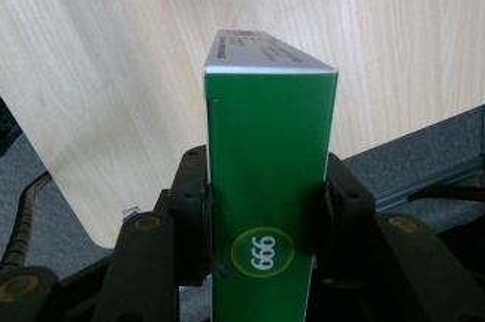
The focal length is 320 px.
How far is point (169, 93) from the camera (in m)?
0.35
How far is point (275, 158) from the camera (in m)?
0.08
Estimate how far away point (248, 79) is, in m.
0.07
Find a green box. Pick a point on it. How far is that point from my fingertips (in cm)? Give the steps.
Where the fingertips would meet: pixel (254, 176), depth ~ 11.2 cm
Green box: pixel (267, 84), depth ~ 7.2 cm
Forward = object depth - fingertip depth = 7.2 - 11.2 = -4.0 cm
Right of the fingertips ~ 0.0 cm
Down from the fingertips ~ -2.4 cm
Total distance = sqrt(forward**2 + right**2 + down**2) = sqrt((-4.0)**2 + 0.0**2 + (-2.4)**2) = 4.7 cm
